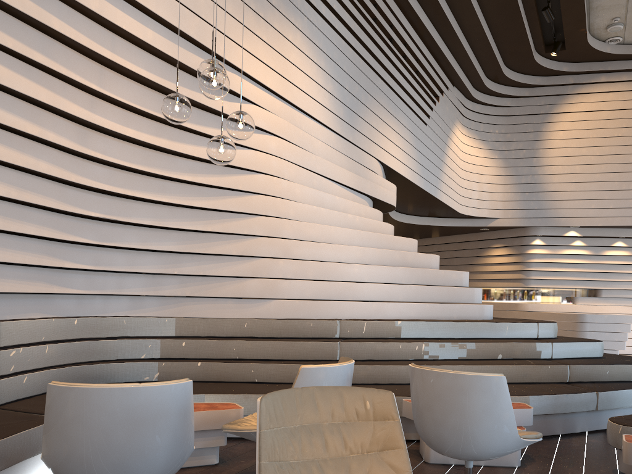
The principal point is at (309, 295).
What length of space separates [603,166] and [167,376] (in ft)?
33.6

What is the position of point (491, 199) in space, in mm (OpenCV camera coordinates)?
(3850, -2036, 11516)

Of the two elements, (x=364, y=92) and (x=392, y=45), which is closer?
(x=364, y=92)

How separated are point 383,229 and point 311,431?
439cm

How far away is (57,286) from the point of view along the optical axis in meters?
3.81

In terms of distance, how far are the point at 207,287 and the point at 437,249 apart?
1025 cm

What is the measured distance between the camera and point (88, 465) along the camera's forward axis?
2065 mm

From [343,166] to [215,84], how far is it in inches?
129

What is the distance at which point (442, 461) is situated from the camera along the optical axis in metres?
3.68

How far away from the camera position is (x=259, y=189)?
4.67 m

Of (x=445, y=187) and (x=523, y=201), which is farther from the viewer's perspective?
(x=523, y=201)

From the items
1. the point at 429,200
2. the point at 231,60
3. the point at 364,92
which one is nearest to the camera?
the point at 231,60

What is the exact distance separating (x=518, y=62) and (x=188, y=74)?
8767 millimetres

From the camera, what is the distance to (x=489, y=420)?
2.68 m

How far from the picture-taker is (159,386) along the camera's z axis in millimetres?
2116

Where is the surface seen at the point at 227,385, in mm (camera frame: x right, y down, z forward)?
(-664, 723, 4396)

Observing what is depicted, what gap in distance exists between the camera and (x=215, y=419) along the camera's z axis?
11.4ft

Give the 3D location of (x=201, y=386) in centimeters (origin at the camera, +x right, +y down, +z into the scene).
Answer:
(-86, 72, 430)

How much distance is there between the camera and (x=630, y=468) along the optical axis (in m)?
3.49

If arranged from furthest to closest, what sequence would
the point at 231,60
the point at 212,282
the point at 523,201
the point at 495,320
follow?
1. the point at 523,201
2. the point at 495,320
3. the point at 212,282
4. the point at 231,60

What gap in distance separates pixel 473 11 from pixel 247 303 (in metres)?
6.57

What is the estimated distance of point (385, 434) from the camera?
6.74ft

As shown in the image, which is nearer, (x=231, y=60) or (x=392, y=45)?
(x=231, y=60)
